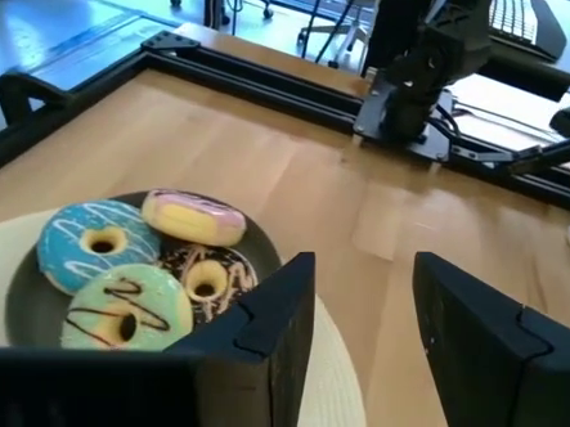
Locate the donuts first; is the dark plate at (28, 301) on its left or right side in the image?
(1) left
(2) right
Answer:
1
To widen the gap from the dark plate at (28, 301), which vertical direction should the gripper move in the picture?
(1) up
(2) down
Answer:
1
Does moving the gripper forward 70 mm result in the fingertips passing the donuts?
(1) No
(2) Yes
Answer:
1
